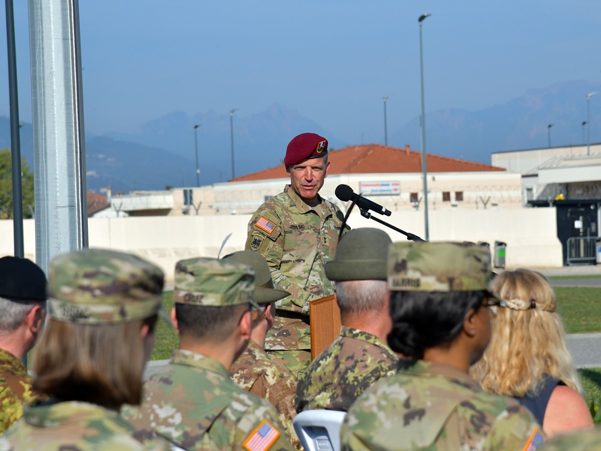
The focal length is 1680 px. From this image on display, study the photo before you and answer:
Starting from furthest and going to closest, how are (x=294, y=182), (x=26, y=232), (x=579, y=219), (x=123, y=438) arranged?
(x=579, y=219), (x=26, y=232), (x=294, y=182), (x=123, y=438)

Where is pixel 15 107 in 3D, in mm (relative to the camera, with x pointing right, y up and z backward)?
(-4015, 1659, -23638)

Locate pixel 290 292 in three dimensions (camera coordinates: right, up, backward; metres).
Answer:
(-0.06, -0.43, -10.67)

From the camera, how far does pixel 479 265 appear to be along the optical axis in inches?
186

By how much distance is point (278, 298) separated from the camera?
8484 millimetres

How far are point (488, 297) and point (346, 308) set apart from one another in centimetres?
247

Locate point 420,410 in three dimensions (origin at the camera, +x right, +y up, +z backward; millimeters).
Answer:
(323, -497, -4500)

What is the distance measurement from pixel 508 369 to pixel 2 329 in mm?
2068

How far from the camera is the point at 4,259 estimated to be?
6956 mm

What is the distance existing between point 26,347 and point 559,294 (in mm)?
33074

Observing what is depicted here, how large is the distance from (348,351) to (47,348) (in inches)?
136

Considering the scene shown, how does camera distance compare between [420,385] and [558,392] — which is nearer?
[420,385]

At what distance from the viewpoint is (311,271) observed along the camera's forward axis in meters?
11.0

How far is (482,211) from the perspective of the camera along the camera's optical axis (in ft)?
217

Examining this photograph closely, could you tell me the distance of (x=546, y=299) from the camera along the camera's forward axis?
6356mm

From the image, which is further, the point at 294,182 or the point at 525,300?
the point at 294,182

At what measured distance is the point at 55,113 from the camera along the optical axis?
9929 mm

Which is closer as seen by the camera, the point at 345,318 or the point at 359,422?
the point at 359,422

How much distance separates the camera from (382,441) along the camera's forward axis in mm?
4539

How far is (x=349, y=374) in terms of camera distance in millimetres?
7027

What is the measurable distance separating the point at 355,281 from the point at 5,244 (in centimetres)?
4791

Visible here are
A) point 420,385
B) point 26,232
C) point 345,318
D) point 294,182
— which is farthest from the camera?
point 26,232

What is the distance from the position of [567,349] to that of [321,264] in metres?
4.71
